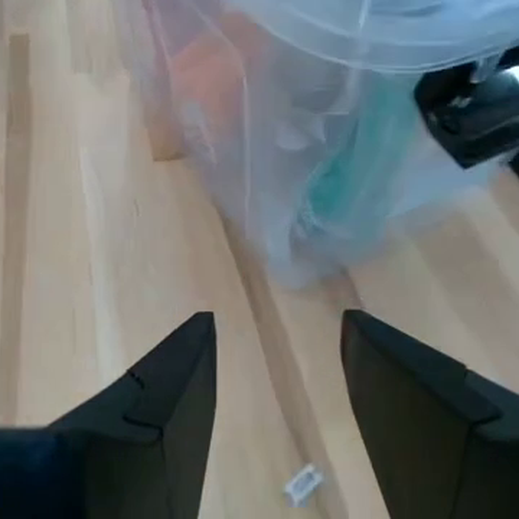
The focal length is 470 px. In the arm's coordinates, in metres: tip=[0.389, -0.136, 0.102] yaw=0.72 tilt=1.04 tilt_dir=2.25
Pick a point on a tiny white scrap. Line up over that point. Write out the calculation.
Tiny white scrap: pixel (306, 482)
Going straight down, the gripper lands at: (241, 469)
Offset right in the image ≈ 0.027 m
Offset up in the image ≈ -0.005 m
Image right, in the arm's axes = (cos(yaw), sin(yaw)) = (cos(0.72), sin(0.72)) = (0.752, 0.659)
Image up, in the arm's axes = (-sin(yaw), cos(yaw)) = (-0.659, 0.752)
Move = offset right × image right + offset up × image up = 0.027 × (0.752, 0.659) + (-0.005) × (-0.659, 0.752) = (0.024, 0.014) m
New position = tip + move = (0.389, -0.136) + (0.024, 0.014) = (0.413, -0.122) m
Length of the move = √(0.024² + 0.014²) = 0.028 m
Lined up before moving (within 0.02 m)? 0.028 ≥ 0.02, so no
